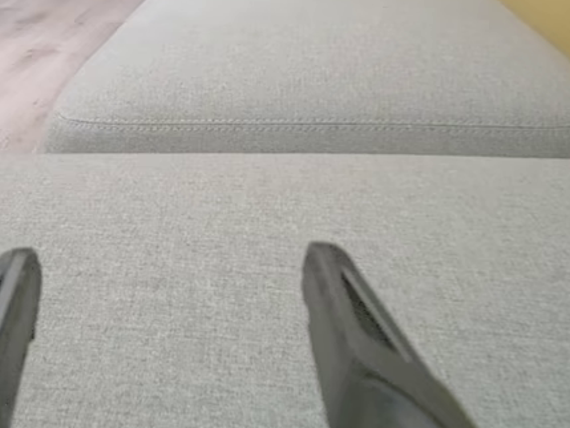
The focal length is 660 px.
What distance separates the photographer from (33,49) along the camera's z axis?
200.0cm

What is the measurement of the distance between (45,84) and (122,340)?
1.631m

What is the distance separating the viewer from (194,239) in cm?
32.2

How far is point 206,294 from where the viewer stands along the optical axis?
0.283 metres

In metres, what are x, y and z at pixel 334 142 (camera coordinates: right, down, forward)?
(0.042, -0.064, 0.611)

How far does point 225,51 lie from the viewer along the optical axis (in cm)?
69.5

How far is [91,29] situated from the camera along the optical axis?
224.1 centimetres

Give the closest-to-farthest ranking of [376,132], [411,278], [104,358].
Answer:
1. [104,358]
2. [411,278]
3. [376,132]

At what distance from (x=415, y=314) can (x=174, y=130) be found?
381 millimetres

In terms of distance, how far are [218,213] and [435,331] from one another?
0.131m

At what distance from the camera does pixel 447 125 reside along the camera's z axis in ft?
2.007

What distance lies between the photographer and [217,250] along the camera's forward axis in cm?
31.3

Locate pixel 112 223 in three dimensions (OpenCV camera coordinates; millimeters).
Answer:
(-90, 5, 334)

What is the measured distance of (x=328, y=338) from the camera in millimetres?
92

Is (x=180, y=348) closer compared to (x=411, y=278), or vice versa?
(x=180, y=348)

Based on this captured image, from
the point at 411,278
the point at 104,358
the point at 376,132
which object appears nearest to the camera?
the point at 104,358

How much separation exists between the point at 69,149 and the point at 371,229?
0.379 metres

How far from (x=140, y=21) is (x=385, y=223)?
61.2 centimetres

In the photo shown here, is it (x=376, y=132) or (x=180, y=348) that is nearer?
(x=180, y=348)

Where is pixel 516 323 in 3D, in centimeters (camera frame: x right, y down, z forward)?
(9.0, 4.4, 28.2)

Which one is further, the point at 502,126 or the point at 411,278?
the point at 502,126

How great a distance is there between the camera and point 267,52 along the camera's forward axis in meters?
0.688

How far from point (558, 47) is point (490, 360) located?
2.265 feet
